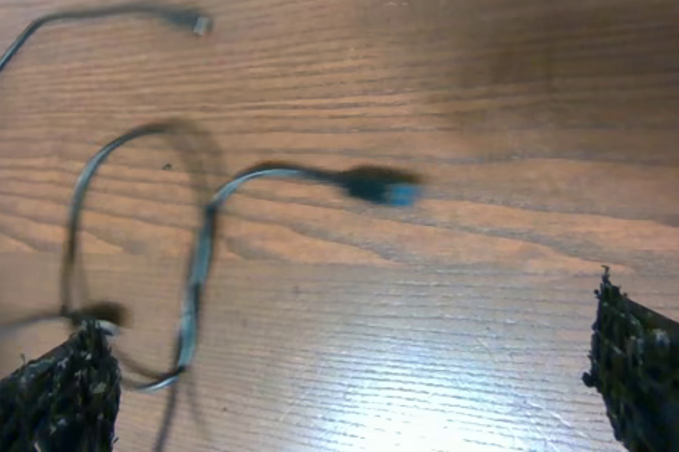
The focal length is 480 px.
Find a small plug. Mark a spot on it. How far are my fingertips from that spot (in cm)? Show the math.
Where the fingertips would meet: pixel (337, 360), depth ≈ 9.5 cm
Small plug: pixel (387, 187), depth ≈ 25.0 cm
Ahead = object depth - fingertip depth = 25.0 - 9.5 = 15.5 cm
Right of the fingertips ≈ 2.6 cm
Down from the fingertips ≈ -3.4 cm
Straight-line distance = √(ahead² + right² + down²) = √(15.5² + 2.6² + (-3.4)²) = 16.1 cm
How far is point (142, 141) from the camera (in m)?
0.314
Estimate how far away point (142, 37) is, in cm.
32.3
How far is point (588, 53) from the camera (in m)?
0.221
